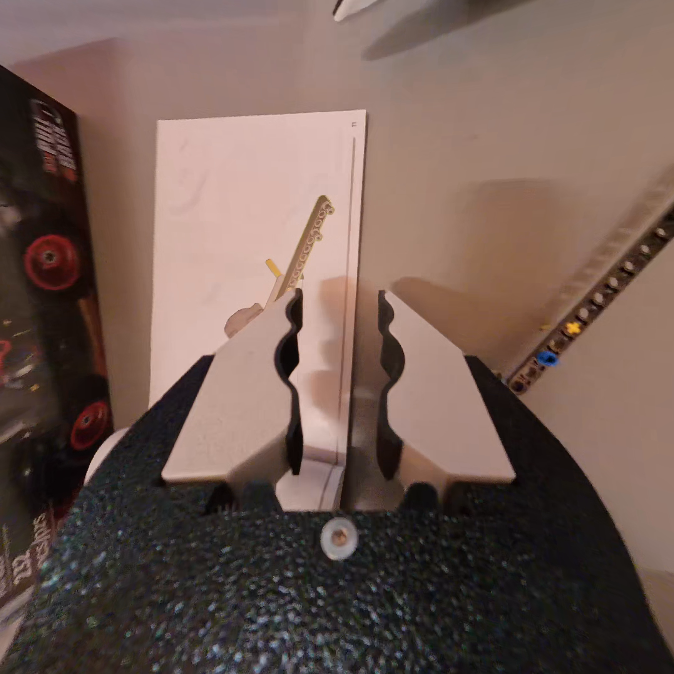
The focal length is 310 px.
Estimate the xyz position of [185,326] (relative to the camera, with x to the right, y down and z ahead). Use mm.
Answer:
(-93, -7, 193)

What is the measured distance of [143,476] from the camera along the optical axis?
0.064 metres

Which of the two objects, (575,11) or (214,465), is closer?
(214,465)

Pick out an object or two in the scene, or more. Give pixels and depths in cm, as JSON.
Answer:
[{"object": "open instruction booklet", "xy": [252, 196], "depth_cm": 18.0}, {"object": "long black beam", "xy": [620, 276], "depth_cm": 12.0}]

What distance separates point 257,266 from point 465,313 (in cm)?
12.2

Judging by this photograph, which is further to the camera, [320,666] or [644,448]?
[644,448]

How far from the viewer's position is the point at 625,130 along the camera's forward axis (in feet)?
0.484

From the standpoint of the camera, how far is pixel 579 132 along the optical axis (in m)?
0.151

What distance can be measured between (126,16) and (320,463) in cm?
29.3

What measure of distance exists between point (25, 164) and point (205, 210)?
0.091m

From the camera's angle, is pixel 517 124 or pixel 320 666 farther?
pixel 517 124

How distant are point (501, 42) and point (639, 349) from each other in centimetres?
17.2

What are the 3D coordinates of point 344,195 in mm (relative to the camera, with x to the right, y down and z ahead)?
(4, -80, 171)

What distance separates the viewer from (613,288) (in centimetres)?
12.0

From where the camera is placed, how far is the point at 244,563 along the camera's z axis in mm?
49

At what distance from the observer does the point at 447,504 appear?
6.7 cm

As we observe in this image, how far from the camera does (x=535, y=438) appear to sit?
7.1 centimetres

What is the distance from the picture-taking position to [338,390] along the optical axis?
0.592 feet
